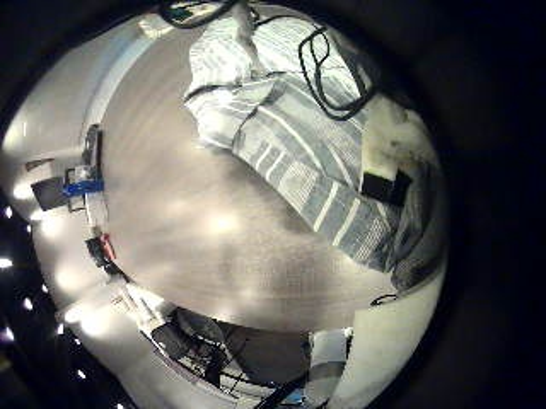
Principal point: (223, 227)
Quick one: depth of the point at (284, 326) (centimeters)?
19.1 cm

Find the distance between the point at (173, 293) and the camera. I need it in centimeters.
36.3 cm

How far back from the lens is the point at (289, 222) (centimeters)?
15.0 cm

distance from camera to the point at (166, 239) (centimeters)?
29.2 cm

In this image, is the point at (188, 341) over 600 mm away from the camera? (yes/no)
Yes

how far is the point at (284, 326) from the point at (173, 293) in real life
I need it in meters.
0.326 m

